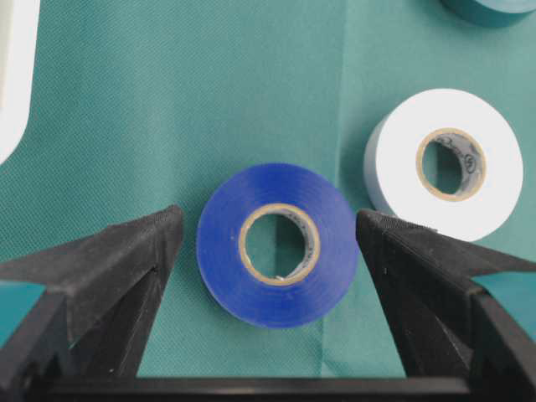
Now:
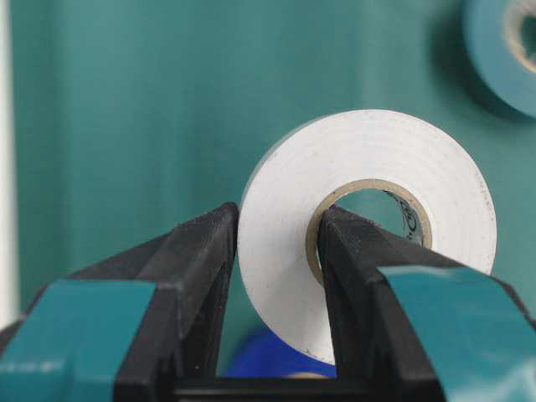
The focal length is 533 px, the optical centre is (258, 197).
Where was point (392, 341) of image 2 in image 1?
on the gripper
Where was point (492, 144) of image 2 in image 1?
[463, 40]
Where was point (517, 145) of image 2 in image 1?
[484, 43]
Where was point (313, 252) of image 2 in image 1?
moved
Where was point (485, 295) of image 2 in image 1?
on the gripper
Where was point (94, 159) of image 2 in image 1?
[112, 15]
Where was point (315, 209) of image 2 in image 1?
moved
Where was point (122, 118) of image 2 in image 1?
out of view
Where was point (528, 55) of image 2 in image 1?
out of view
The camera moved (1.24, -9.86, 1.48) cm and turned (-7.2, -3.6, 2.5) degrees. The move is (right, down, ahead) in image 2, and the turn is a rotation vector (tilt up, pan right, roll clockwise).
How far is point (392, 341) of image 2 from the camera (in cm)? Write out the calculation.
Same point in image 1: it moves with the camera, so can't triangulate
Depth by eye ≈ 6.9 cm
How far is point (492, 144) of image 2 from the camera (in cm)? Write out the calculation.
Same point in image 1: (463, 40)
Lens distortion: small
Without the rotation = (463, 40) rotated by (7.2, 3.6, -2.5) degrees = (504, -52)
Disparity in y = -52 - 144 = -196 px
Pixels from centre = -52 - 197 = -249 px
Depth = (focal length * move down - pixels from centre * move ahead) / disparity = (533 * (-9.86) - (-249) * 1.48) / (-196) = (-5255.38 - (-368.52)) / (-196) = -4886.86 / (-196) = 24.9 cm
